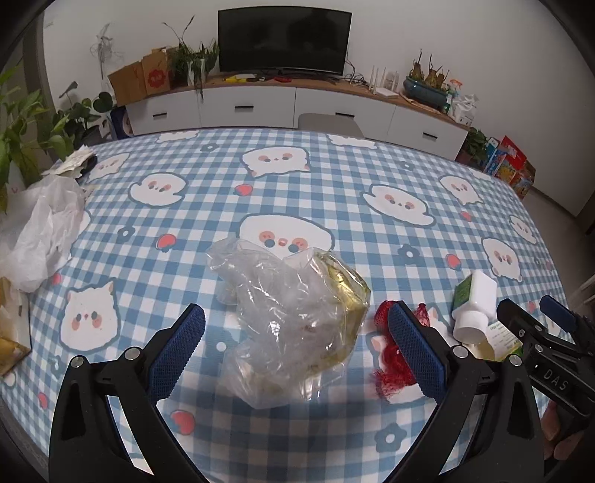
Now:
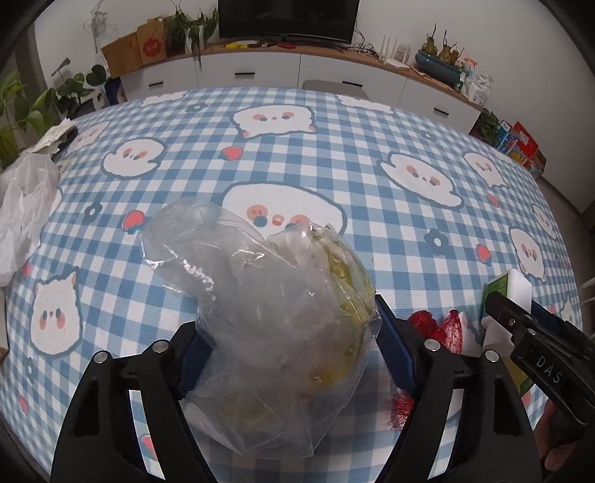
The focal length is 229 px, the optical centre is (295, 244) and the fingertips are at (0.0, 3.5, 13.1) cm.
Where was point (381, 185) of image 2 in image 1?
[362, 212]
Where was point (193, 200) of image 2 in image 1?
[217, 227]
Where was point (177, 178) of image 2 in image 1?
[201, 209]
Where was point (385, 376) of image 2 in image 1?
[369, 355]
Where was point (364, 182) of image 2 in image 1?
[348, 211]
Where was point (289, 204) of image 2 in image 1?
[290, 230]
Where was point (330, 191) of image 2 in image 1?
[321, 219]
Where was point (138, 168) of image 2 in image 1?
[165, 199]
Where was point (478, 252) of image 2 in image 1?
[447, 260]
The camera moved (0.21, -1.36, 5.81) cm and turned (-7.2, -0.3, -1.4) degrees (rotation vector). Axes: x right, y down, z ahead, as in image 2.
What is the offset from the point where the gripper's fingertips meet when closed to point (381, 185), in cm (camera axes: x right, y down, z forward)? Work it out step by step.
In image 1: (362, 212)
Lens distortion: too large to triangulate
Depth ~ 20.7 cm
Right of the camera ~ 8.4 cm
Down from the camera ~ -5.8 cm
From the fingertips = (right, down, depth) - fingertips = (8.4, -5.8, 20.7) - (0.0, 3.5, 13.1) = (8.4, -9.3, 7.6) cm
Between the fingers? no
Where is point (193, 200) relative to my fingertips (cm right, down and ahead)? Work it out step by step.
In image 1: (217, 227)
Lens distortion: too large to triangulate
Depth ~ 17.2 cm
Right of the camera ~ -8.3 cm
Down from the camera ~ -3.6 cm
From the fingertips = (right, down, depth) - fingertips = (-8.3, -3.6, 17.2) - (0.0, 3.5, 13.1) = (-8.3, -7.1, 4.1) cm
Between the fingers? no
